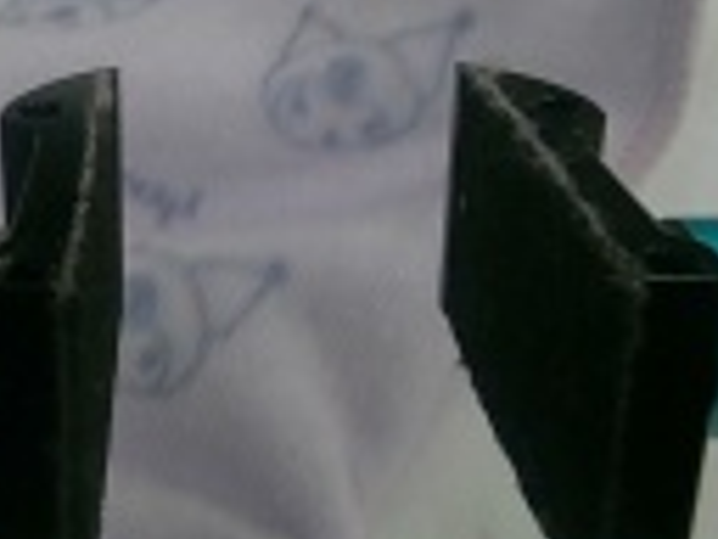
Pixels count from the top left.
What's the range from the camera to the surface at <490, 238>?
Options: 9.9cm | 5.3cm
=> 9.9cm
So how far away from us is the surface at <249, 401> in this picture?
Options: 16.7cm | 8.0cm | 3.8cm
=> 16.7cm
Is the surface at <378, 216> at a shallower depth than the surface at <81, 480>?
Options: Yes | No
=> No
